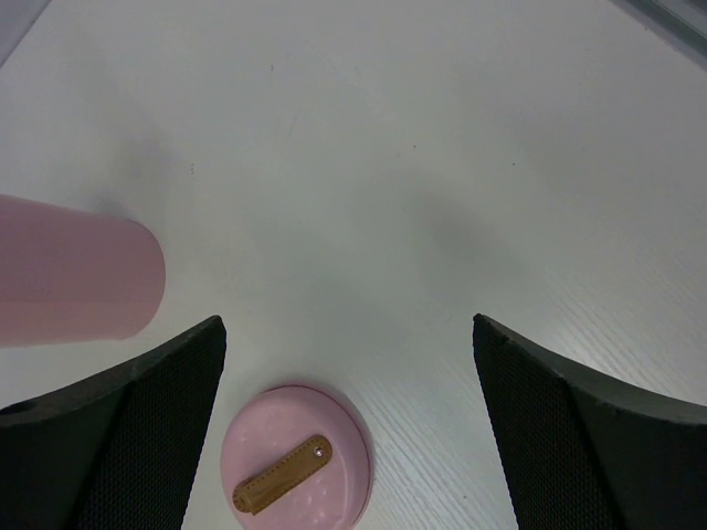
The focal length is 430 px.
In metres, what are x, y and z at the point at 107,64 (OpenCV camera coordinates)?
(-0.233, -0.193, 0.408)

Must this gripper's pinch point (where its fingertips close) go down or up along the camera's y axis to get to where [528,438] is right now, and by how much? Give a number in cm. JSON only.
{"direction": "down", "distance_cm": 2.1}

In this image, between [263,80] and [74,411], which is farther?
[263,80]

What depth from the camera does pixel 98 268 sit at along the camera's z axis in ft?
0.988

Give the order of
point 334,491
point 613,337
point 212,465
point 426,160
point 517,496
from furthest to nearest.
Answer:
1. point 212,465
2. point 426,160
3. point 334,491
4. point 613,337
5. point 517,496

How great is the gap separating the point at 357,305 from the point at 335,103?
15.0cm

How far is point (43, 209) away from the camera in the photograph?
28.5cm

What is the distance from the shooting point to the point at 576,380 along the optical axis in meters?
0.088

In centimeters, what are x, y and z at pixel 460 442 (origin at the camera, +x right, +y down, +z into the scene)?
(6.7, 10.9, 26.5)

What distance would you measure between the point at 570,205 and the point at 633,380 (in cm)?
10.4

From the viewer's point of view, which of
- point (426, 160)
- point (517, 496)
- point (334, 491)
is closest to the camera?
point (517, 496)

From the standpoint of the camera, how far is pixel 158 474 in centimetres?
9.8

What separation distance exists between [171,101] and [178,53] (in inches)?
1.72

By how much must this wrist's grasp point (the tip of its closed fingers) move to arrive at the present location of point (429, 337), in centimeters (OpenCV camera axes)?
(5.2, 2.5, 12.9)

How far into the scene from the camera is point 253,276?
328mm

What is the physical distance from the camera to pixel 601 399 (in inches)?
3.04

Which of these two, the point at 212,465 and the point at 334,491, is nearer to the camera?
the point at 334,491

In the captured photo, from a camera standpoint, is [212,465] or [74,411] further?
[212,465]

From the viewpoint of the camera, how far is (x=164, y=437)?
10.1 cm

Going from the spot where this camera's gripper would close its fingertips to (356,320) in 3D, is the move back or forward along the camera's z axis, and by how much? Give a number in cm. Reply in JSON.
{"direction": "forward", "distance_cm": 14.7}

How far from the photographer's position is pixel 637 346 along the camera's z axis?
0.237m

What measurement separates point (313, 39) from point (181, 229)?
0.184 metres

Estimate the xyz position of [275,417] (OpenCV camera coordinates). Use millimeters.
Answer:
(-50, 101, 285)

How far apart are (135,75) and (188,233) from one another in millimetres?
167

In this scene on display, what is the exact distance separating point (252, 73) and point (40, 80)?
0.262 m

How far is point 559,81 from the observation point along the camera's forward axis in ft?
0.869

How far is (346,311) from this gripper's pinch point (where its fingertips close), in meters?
0.151
